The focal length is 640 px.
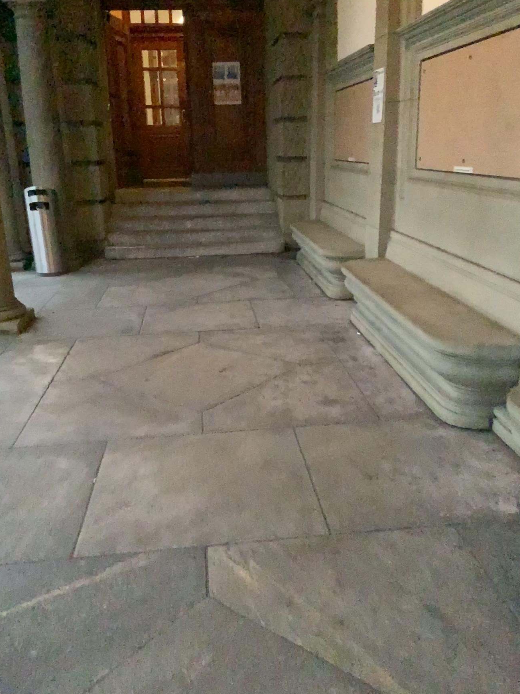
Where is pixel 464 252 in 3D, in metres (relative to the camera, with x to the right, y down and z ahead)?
(1.28, -0.59, 3.98)

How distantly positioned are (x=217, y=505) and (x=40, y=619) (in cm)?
85

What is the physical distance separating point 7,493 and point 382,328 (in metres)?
2.63

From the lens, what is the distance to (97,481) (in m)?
2.94

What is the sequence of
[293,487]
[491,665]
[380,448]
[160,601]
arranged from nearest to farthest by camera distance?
[491,665], [160,601], [293,487], [380,448]

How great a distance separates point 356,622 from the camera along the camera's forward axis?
6.71 ft

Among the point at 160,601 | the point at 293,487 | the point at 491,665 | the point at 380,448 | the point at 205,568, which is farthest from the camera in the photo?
the point at 380,448

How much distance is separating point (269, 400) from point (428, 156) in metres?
2.18

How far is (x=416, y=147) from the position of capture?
4.82 meters

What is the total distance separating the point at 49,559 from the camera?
241 cm

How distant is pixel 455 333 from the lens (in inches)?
133

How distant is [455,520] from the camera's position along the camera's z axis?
2555 millimetres

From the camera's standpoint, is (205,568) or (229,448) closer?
(205,568)

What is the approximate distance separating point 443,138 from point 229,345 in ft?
6.83

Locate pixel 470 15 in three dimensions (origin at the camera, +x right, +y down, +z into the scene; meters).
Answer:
(1.24, -1.95, 3.73)

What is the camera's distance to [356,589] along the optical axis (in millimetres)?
2195

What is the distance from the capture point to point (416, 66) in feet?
15.5

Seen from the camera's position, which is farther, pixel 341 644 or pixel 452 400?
pixel 452 400

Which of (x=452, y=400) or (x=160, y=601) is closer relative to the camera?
(x=160, y=601)

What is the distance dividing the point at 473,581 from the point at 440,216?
2810 millimetres

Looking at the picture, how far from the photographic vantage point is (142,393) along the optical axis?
3.95 meters

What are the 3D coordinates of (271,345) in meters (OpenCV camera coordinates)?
(0.09, -0.01, 4.77)

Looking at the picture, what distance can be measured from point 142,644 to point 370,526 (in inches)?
39.5
